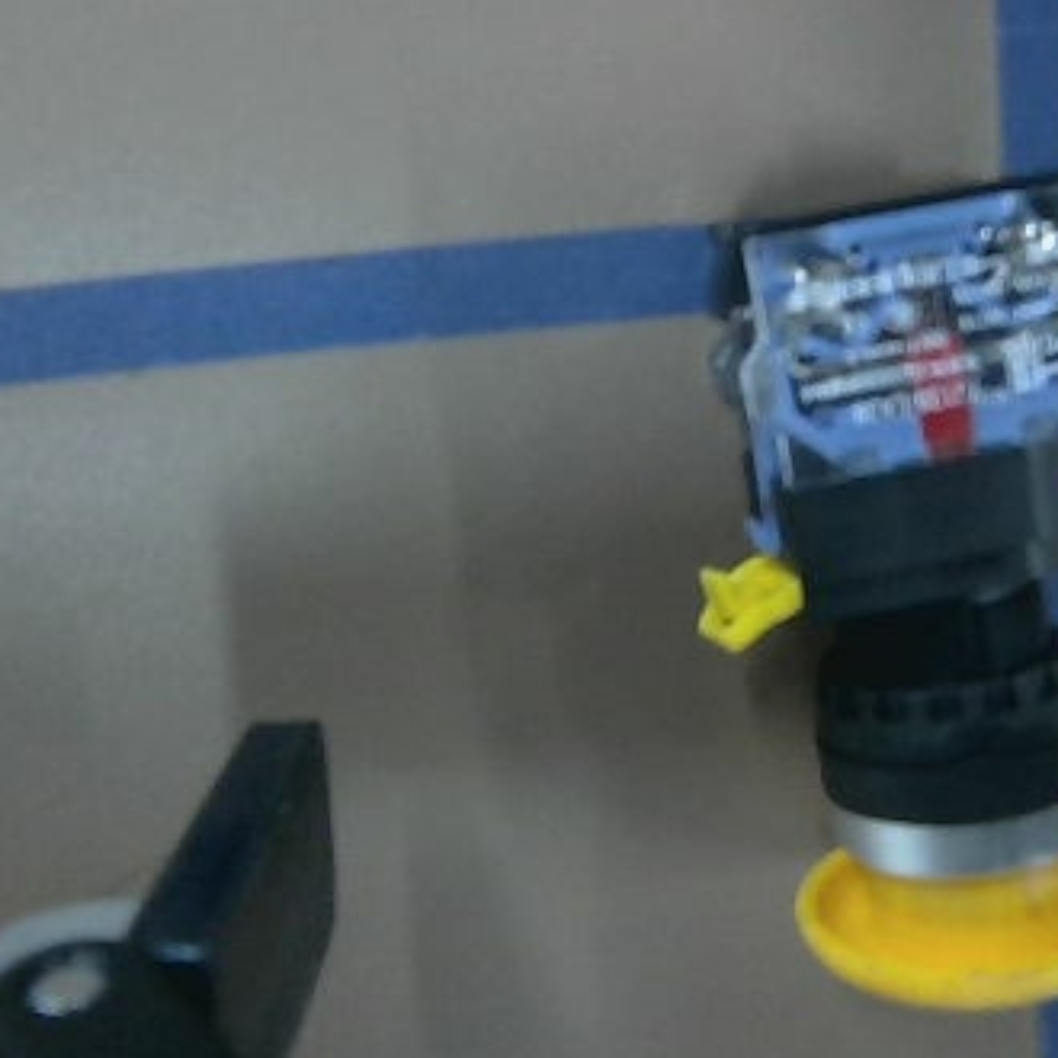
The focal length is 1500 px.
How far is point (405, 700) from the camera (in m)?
0.168
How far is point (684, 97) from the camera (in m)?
0.161
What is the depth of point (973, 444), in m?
0.141
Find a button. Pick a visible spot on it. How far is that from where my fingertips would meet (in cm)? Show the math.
Where the fingertips would meet: at (774, 764), depth ≈ 15.9 cm
Button: at (931, 565), depth ≈ 14.3 cm
Ahead = object depth - fingertip depth = 14.3 - 15.9 = -1.6 cm
Right of the fingertips ≈ 1.4 cm
Down from the fingertips ≈ -2.3 cm
Total distance = sqrt(ahead^2 + right^2 + down^2) = sqrt((-1.6)^2 + 1.4^2 + (-2.3)^2) = 3.1 cm
